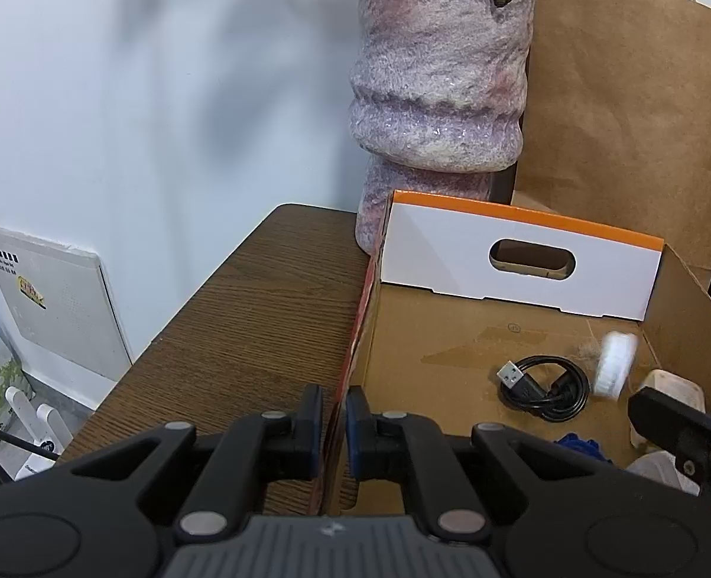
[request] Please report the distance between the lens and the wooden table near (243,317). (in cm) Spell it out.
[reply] Thirty centimetres.
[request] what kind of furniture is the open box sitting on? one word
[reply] Table
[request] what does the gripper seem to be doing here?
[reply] It seems to be gripping the side wall of an open cardboard box, maybe to move it.
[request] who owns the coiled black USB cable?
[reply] Can't tell who owns the cable from a photo.
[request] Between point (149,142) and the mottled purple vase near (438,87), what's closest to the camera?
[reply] The mottled purple vase near (438,87).
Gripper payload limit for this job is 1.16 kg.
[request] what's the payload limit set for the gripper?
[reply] 1.16 kg
